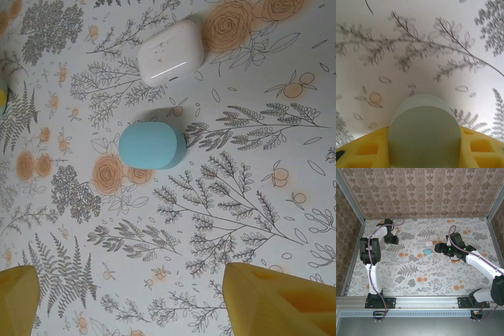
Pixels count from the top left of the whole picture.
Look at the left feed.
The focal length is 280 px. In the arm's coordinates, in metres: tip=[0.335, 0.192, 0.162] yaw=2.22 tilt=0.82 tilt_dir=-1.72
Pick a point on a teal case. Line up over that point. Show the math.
Teal case: pixel (152, 145)
Spot straight below the gripper: (245, 233)
Offset right in the image ≈ -0.063 m
Offset up in the image ≈ 0.071 m
Image right, in the arm's axes = (cos(yaw), sin(yaw)) = (cos(2.22), sin(2.22)) = (-0.605, 0.797)
Image up, in the arm's axes = (-sin(yaw), cos(yaw)) = (-0.797, -0.605)
Move = offset right × image right + offset up × image up = -0.063 × (-0.605, 0.797) + 0.071 × (-0.797, -0.605) = (-0.018, -0.093) m
Goal = tip + move = (0.335, 0.192) + (-0.018, -0.093) = (0.317, 0.099) m
Distance to move = √((-0.018)² + (-0.093)²) = 0.095 m
Lined up to begin with (within 0.02 m)? 0.095 ≥ 0.02, so no
